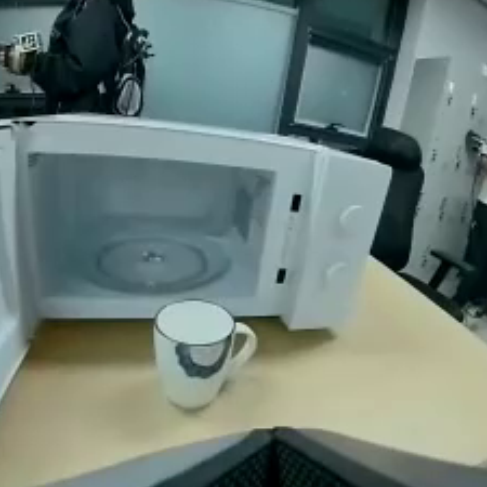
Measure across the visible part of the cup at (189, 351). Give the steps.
True span ~ 9.7 cm
Endpoints: (162, 384), (226, 308)
Span in the image = sqrt((226 - 162)**2 + (384 - 308)**2) = 99 px
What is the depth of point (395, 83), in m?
2.515
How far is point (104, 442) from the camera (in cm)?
25.5
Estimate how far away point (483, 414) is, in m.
0.364
